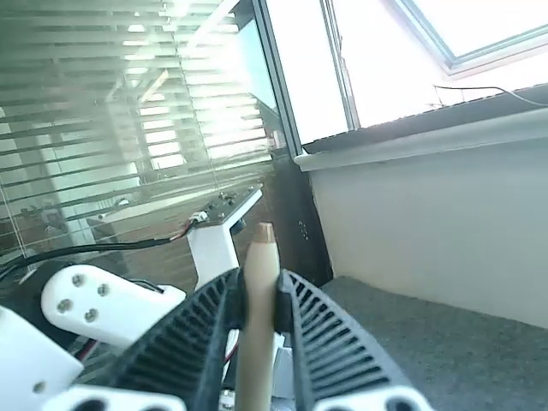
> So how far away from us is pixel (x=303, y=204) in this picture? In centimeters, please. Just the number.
82.6
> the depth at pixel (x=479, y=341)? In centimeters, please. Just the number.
50.3
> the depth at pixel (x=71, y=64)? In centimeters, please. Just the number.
63.2
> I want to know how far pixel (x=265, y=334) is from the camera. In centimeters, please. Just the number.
12.0
